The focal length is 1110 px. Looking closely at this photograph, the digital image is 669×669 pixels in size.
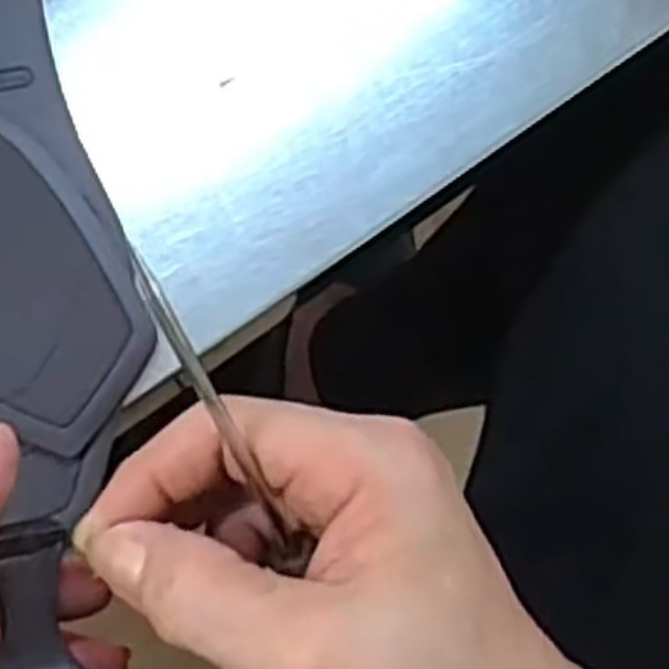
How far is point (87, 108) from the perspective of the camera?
36.4 centimetres

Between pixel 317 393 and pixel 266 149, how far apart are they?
44.0 cm

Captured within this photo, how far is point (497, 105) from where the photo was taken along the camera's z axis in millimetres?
379

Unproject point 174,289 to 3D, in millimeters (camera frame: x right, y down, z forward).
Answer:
(-51, -14, 352)

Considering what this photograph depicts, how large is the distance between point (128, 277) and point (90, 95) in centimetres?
6.8

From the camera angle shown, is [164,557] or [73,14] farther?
[73,14]

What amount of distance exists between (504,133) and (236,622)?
0.655 ft

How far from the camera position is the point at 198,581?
0.830 feet

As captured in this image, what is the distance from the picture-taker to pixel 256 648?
0.25 meters

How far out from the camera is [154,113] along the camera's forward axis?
0.37 m

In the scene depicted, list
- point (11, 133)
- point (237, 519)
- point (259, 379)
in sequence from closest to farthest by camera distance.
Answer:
point (237, 519)
point (11, 133)
point (259, 379)

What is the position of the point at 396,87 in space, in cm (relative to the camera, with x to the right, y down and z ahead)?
(2.1, -8.6, 37.9)

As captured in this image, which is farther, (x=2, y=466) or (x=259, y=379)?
(x=259, y=379)

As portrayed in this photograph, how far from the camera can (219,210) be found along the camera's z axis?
36.2 centimetres

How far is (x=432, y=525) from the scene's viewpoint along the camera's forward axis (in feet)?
0.84

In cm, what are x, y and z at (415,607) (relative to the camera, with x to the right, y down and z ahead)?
(1.8, 5.9, 24.9)

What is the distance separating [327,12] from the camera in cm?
38.4

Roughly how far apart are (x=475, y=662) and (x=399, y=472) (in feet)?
0.14

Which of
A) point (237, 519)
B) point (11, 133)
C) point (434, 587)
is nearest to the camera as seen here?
point (434, 587)

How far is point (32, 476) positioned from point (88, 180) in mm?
97

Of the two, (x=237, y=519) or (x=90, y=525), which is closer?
(x=90, y=525)

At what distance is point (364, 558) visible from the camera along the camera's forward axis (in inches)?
10.06

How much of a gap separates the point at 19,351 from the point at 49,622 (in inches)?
3.66
